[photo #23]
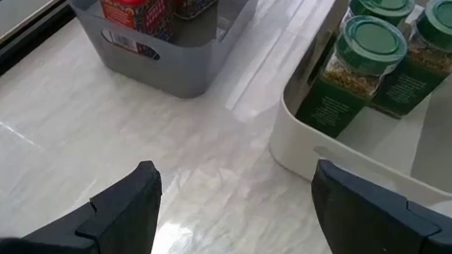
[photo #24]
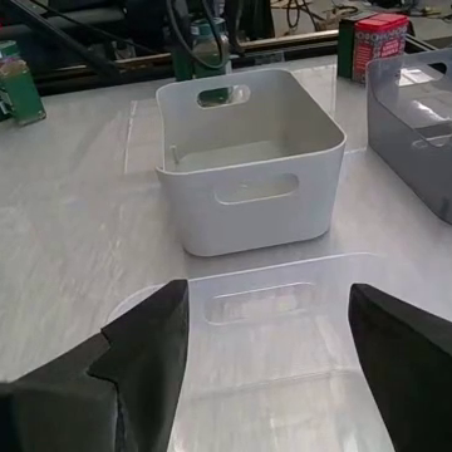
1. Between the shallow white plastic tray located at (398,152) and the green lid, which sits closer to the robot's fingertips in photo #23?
the green lid
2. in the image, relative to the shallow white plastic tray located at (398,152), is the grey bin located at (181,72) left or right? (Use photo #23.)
left
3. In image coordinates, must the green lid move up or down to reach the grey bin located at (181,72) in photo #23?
down
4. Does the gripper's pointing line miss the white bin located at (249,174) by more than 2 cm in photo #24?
nope
